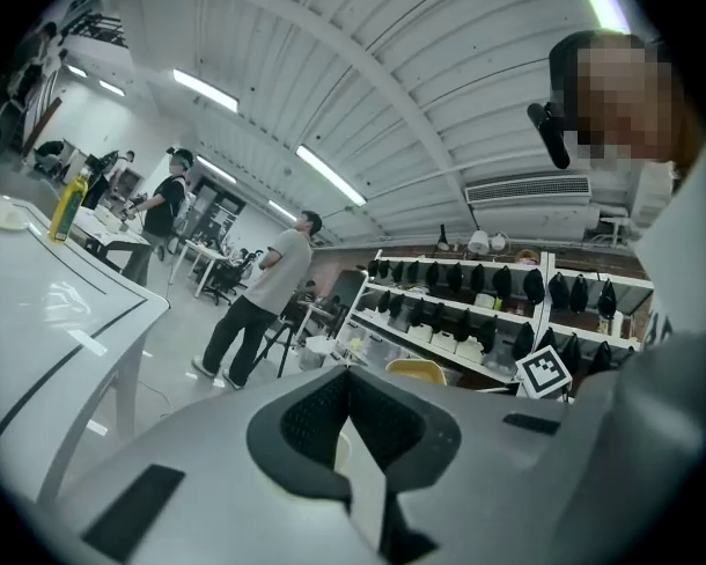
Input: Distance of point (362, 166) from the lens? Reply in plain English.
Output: Point (362, 166) sits about 7.6 ft away.
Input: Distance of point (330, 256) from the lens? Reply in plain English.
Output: Point (330, 256) sits about 17.7 ft away.
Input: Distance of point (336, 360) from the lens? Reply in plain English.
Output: Point (336, 360) sits about 6.7 ft away.
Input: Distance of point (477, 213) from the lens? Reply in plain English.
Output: Point (477, 213) sits about 5.7 ft away.
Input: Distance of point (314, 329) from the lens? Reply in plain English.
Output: Point (314, 329) sits about 13.3 ft away.
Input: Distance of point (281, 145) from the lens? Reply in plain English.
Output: Point (281, 145) sits about 7.8 ft away.
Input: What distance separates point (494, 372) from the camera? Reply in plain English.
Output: It's about 3.1 ft away.
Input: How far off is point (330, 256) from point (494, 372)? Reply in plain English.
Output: It comes to 16.4 ft.
